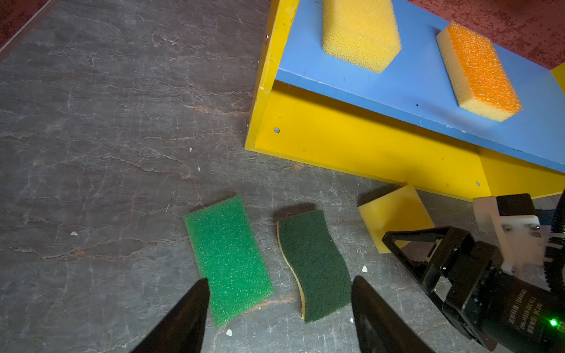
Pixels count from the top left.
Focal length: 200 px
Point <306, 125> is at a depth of 325 millimetres.
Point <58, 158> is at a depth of 225 millimetres.
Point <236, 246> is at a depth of 227 millimetres.
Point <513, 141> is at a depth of 239 millimetres.
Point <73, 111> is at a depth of 245 millimetres.
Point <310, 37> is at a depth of 194 millimetres.
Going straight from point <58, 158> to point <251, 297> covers 262 millimetres.
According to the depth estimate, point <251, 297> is 214 millimetres from the camera.
